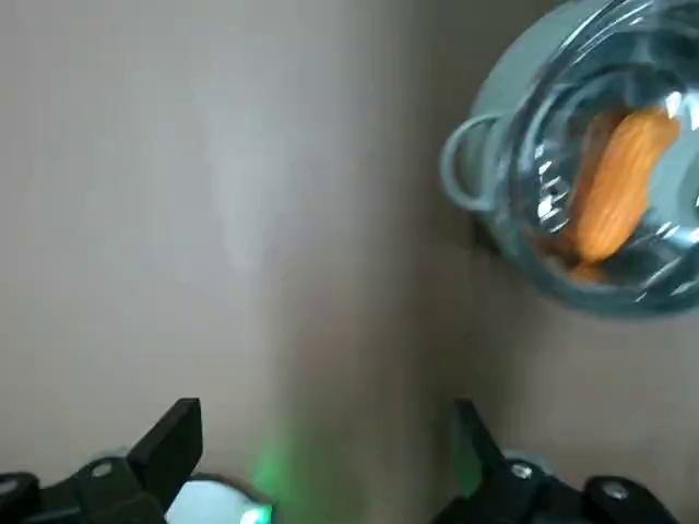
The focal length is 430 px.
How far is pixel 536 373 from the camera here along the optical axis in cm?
52.8

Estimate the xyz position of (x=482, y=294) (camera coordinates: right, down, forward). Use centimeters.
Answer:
(15.1, 3.0, 48.8)

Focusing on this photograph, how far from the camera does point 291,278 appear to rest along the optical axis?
1.632ft

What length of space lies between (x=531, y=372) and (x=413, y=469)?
224 millimetres

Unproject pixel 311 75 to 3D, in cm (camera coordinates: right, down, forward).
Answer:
(-3.8, -18.5, 40.6)

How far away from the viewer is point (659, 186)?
0.38 metres

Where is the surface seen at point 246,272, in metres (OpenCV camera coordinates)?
(-0.123, 0.005, 0.498)

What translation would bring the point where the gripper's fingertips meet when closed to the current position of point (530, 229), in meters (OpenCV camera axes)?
(0.144, -0.080, 0.164)

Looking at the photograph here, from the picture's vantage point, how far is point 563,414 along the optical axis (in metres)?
0.55

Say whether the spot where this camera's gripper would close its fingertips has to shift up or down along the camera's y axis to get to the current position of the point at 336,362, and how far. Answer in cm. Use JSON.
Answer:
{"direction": "down", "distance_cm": 7.1}

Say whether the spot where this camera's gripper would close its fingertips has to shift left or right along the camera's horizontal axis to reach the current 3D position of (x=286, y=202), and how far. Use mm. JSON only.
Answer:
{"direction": "left", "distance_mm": 62}

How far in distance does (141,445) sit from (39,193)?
0.49 m

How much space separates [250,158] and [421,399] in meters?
0.36

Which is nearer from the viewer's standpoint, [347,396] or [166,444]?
[166,444]

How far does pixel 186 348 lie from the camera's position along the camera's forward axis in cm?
55.0

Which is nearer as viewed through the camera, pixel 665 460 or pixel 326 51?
pixel 326 51

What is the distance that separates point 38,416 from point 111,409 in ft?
0.39

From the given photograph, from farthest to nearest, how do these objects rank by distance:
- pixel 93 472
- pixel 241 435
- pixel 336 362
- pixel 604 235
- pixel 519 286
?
pixel 241 435, pixel 336 362, pixel 519 286, pixel 604 235, pixel 93 472

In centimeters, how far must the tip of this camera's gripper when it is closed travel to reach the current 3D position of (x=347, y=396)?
42.3

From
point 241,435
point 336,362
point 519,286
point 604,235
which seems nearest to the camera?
point 604,235

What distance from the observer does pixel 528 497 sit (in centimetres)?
8.7

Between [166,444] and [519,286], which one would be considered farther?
[519,286]

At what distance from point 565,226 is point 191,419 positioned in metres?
0.36

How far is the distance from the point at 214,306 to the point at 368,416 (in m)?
0.25

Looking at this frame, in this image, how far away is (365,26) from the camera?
0.39 meters

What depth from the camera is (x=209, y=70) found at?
41.0cm

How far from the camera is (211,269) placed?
499 mm
